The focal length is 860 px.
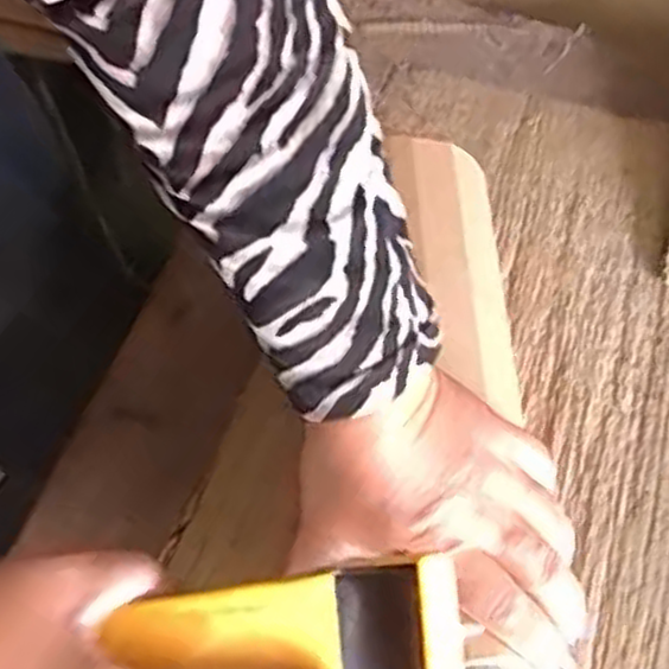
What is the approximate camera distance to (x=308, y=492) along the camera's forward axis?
0.38 meters

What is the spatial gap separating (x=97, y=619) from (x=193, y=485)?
9.82 inches

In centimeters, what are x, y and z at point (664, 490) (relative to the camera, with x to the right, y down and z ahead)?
(19.7, 9.3, 50.5)

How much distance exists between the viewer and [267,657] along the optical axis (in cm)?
30.0

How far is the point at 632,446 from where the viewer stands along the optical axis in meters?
0.52

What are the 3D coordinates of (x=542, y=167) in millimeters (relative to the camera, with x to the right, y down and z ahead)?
(153, -123, 619)

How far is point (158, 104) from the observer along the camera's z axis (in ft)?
0.99

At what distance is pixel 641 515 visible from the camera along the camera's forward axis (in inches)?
19.57

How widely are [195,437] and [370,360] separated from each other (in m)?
0.23

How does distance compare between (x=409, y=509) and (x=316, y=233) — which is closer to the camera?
(x=316, y=233)

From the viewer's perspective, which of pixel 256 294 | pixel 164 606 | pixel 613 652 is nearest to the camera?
pixel 164 606

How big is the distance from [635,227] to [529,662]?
34.0 cm

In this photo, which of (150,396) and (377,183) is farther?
(150,396)

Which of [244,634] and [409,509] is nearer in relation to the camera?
[244,634]

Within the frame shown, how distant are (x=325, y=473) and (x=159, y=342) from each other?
212 millimetres

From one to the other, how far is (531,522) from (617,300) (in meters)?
0.23

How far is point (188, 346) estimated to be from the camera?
1.804 ft

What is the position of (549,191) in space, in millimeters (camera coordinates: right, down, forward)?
(156, -104, 611)

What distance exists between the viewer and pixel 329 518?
1.246 feet

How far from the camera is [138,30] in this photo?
0.28 meters

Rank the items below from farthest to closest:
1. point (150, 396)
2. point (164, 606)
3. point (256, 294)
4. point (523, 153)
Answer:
point (523, 153)
point (150, 396)
point (256, 294)
point (164, 606)

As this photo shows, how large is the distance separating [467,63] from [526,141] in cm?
9.6

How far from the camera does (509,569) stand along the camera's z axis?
1.227 feet
